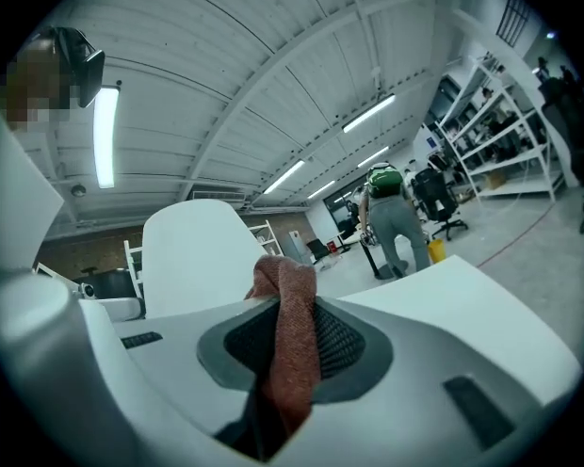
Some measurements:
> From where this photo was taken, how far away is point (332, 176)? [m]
4.84 metres
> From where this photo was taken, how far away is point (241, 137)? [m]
1.98 metres
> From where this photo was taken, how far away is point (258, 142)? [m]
2.25 metres
